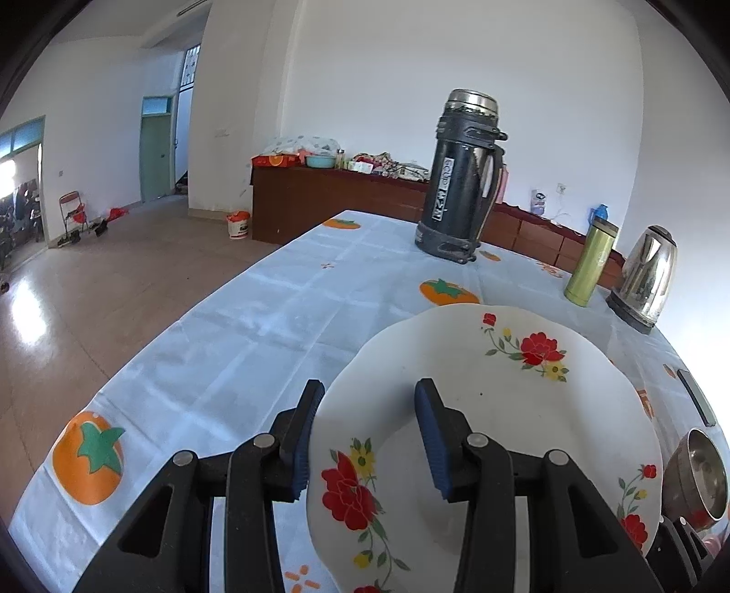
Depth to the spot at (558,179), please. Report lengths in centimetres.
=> 185.3
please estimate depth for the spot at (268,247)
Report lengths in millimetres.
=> 2527
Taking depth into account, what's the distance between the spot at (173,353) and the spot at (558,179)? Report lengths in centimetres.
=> 277.6
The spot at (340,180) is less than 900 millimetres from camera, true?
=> no
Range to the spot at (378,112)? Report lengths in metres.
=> 2.064
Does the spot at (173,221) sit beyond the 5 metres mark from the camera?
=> no
